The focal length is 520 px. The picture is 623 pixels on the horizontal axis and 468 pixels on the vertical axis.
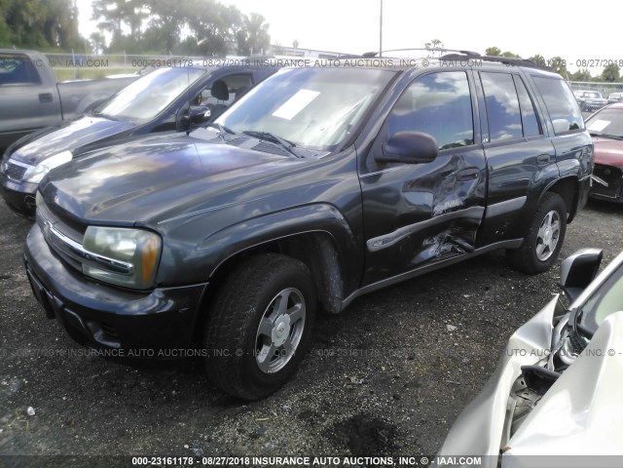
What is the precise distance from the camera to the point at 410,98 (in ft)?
11.0

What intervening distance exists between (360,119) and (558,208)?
7.90 ft

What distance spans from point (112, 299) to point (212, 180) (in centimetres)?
74

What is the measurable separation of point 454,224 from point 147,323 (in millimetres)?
2178

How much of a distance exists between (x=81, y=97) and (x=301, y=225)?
20.8 feet

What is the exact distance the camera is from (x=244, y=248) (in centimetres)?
248

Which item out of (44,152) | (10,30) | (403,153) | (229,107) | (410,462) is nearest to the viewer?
(410,462)

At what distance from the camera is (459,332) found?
3.63 m

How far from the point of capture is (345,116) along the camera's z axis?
10.5 feet

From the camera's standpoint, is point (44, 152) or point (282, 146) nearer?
point (282, 146)

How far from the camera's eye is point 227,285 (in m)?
2.53

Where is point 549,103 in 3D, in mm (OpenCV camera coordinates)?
(2019, -1102, 4445)

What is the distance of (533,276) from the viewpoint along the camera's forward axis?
15.5ft

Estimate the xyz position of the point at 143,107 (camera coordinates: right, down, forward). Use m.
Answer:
(-1.86, -1.39, 5.79)

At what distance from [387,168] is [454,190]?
64cm

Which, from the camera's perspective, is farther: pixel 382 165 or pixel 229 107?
pixel 229 107

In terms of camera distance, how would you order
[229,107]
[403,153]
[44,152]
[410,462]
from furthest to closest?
[44,152] > [229,107] > [403,153] > [410,462]

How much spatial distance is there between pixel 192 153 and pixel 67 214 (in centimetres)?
77

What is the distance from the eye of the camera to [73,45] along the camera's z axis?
1991 inches

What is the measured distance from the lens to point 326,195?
2.82 metres

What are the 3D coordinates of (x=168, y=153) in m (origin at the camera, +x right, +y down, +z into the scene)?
(-0.83, -0.47, 3.04)

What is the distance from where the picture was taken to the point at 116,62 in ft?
85.1

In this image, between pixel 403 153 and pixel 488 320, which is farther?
pixel 488 320
